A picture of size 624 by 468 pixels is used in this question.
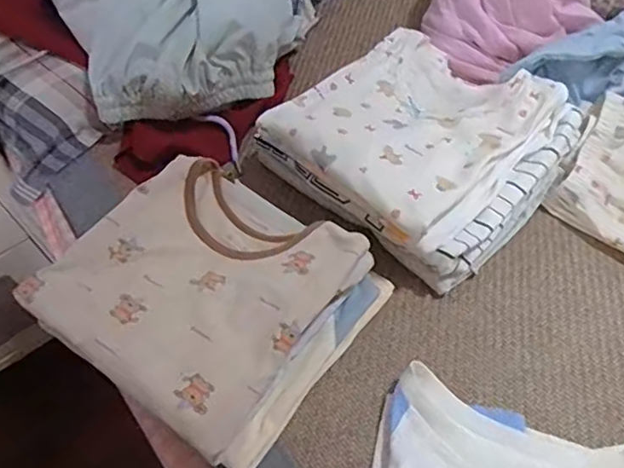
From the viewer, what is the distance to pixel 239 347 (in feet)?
1.49

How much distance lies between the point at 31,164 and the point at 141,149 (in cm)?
12.5

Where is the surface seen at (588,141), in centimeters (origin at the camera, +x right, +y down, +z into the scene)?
(28.5, -9.6, 56.6)

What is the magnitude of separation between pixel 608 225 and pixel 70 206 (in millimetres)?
583

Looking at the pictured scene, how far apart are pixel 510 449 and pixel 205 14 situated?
21.34 inches

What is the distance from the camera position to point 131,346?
46.3 centimetres

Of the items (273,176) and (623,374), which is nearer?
(623,374)

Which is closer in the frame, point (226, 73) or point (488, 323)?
point (488, 323)

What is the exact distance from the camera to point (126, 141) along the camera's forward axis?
2.250 feet

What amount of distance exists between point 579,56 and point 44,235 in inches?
25.39

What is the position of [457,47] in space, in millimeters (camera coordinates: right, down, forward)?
(182, -233, 694)

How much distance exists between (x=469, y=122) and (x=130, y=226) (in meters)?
0.35

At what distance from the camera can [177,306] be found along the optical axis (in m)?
0.49

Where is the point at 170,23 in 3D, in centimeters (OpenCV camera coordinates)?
(-16.0, -24.0, 65.1)

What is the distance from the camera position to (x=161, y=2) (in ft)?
2.13

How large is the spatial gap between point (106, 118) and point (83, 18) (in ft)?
0.40

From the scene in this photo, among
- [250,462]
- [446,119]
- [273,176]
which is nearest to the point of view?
[250,462]

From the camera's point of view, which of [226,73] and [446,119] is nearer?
[446,119]

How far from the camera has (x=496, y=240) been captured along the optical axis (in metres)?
0.54

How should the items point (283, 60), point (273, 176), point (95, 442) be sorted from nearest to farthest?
point (273, 176) < point (283, 60) < point (95, 442)

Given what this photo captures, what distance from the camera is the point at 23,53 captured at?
2.254 ft

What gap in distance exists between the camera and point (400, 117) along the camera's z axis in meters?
0.59

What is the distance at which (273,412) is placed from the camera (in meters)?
0.47
